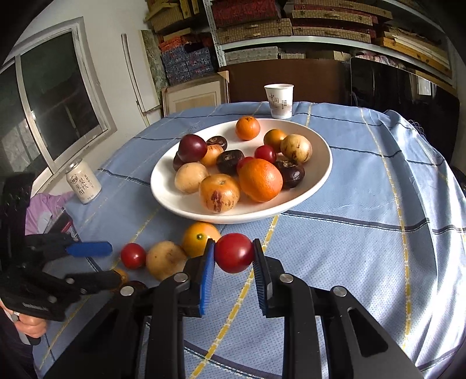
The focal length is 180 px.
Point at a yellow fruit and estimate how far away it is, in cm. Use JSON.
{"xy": [196, 236], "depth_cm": 14.9}
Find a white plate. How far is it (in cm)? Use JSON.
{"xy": [186, 205], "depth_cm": 21.3}
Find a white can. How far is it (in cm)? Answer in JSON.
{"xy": [81, 178], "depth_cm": 27.1}
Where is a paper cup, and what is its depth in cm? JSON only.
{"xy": [279, 94], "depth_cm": 35.8}
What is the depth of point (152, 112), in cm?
138.1
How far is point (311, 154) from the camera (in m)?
0.219
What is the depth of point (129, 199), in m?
0.276
